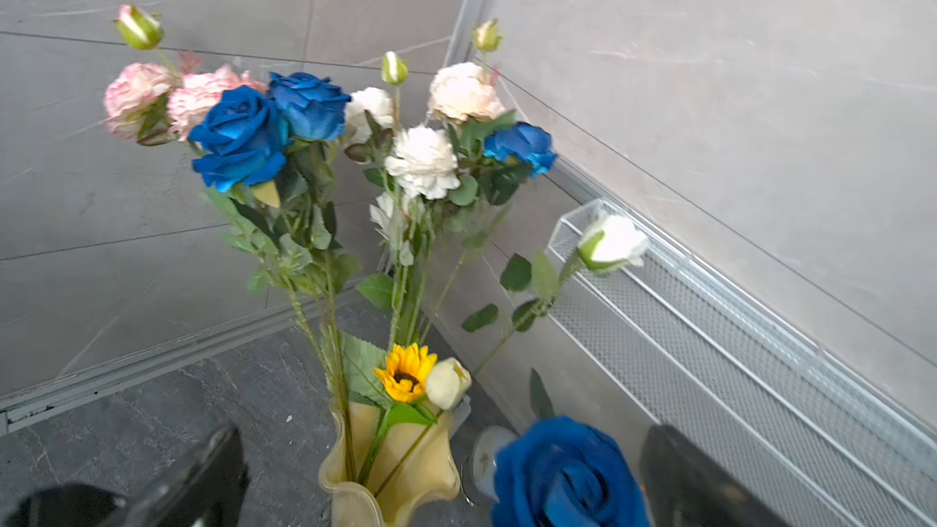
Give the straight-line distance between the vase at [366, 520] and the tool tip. ~35 cm
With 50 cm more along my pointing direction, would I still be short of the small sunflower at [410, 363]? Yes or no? no
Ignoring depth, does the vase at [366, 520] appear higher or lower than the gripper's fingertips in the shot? lower
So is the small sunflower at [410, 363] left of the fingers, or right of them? left
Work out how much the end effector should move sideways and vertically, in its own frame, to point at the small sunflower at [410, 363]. 5 cm to the left / 25 cm down
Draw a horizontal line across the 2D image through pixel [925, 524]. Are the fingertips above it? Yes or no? yes
